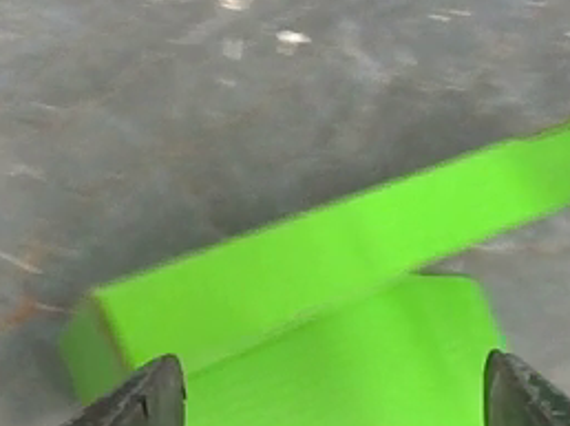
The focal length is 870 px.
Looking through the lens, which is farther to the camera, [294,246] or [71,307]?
[71,307]

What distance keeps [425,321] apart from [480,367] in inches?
1.06

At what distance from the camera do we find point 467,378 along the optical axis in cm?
30.4

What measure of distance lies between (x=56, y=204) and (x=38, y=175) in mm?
10

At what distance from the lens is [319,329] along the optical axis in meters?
0.290

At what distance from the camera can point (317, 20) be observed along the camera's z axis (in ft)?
1.052

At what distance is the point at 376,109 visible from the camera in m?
0.320

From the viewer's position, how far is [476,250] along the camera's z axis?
0.320 m

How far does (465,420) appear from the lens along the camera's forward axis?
0.983 ft

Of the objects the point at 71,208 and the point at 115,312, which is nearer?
the point at 115,312

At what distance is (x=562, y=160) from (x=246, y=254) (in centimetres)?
9.9

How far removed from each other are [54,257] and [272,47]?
0.351 ft

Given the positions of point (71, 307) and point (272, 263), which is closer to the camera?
point (272, 263)

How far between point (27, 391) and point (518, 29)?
23.3 cm

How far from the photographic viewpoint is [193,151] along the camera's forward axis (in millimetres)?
292

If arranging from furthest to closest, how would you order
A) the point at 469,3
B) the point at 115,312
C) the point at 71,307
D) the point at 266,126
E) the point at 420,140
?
the point at 469,3 > the point at 420,140 > the point at 266,126 > the point at 71,307 > the point at 115,312

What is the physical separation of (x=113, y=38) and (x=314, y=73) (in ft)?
0.232

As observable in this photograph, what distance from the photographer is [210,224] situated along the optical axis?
28.7cm

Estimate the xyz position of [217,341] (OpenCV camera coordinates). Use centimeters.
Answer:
(-1.5, 2.9, 19.4)

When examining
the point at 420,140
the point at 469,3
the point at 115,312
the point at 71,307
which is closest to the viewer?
the point at 115,312

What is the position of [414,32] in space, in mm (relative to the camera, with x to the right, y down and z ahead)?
(50, -69, 334)

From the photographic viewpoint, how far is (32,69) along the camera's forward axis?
280 millimetres

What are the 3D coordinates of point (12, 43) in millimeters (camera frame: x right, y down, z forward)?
(-85, -53, 280)
